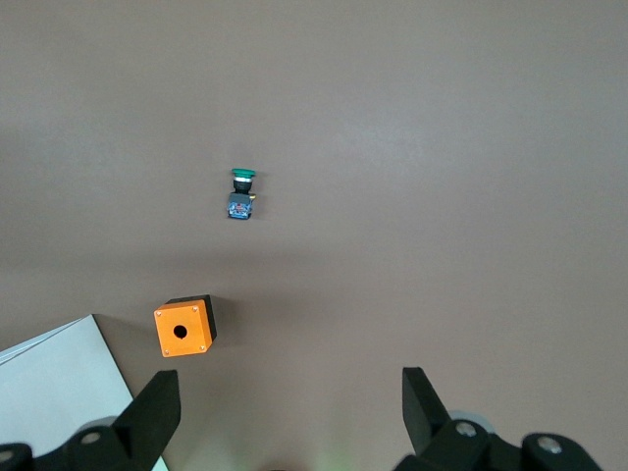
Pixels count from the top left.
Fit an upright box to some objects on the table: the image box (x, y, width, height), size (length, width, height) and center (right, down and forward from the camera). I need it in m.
1. orange box: [154, 294, 63, 63], [0.085, 0.079, 0.064], [-0.205, 0.142, 0.624] m

